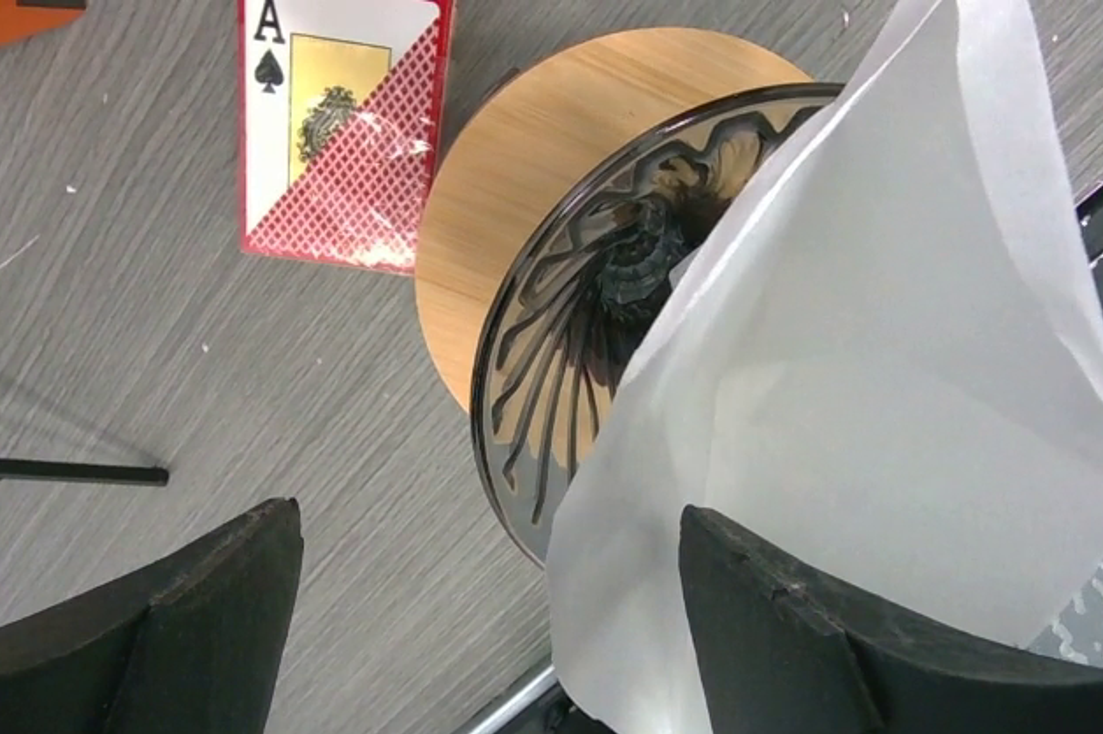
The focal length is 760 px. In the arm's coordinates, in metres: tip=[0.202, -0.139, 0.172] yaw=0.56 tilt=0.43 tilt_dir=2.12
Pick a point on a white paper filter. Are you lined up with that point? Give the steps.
White paper filter: at (875, 402)
Spot straight below the gripper: (487, 516)
Error right in the picture ≈ 0.065 m
Error up in the picture ≈ 0.030 m
Picture right, in the arm's axes = (cos(yaw), sin(yaw)) = (cos(0.56), sin(0.56)) = (0.847, 0.531)
Picture up, in the arm's axes = (-sin(yaw), cos(yaw)) = (-0.531, 0.847)
Move = error right · picture right + error up · picture up = 0.065 · (0.847, 0.531) + 0.030 · (-0.531, 0.847) = (0.039, 0.060) m
New position = tip + move = (0.202, -0.139) + (0.039, 0.060) = (0.241, -0.079) m
Length of the move = √(0.039² + 0.060²) = 0.072 m
Lined up (within 0.02 m)? 0.072 ≥ 0.02, so no
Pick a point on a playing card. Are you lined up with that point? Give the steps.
Playing card: at (343, 57)
Spot straight below the gripper: (487, 516)
Error right in the picture ≈ -0.046 m
Error up in the picture ≈ 0.083 m
Picture right, in the arm's axes = (cos(yaw), sin(yaw)) = (cos(0.56), sin(0.56)) = (0.847, 0.531)
Picture up, in the arm's axes = (-sin(yaw), cos(yaw)) = (-0.531, 0.847)
Move = error right · picture right + error up · picture up = -0.046 · (0.847, 0.531) + 0.083 · (-0.531, 0.847) = (-0.083, 0.046) m
New position = tip + move = (0.202, -0.139) + (-0.083, 0.046) = (0.119, -0.093) m
Length of the move = √((-0.083)² + 0.046²) = 0.095 m
Lined up (within 0.02 m)? 0.095 ≥ 0.02, so no
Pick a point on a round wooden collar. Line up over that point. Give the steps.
Round wooden collar: at (638, 74)
Spot straight below the gripper: (487, 516)
Error right in the picture ≈ 0.035 m
Error up in the picture ≈ 0.078 m
Picture right, in the arm's axes = (cos(yaw), sin(yaw)) = (cos(0.56), sin(0.56)) = (0.847, 0.531)
Picture up, in the arm's axes = (-sin(yaw), cos(yaw)) = (-0.531, 0.847)
Move = error right · picture right + error up · picture up = 0.035 · (0.847, 0.531) + 0.078 · (-0.531, 0.847) = (-0.012, 0.085) m
New position = tip + move = (0.202, -0.139) + (-0.012, 0.085) = (0.190, -0.054) m
Length of the move = √((-0.012)² + 0.085²) = 0.086 m
Lined up before moving (within 0.02 m)? 0.086 ≥ 0.02, so no
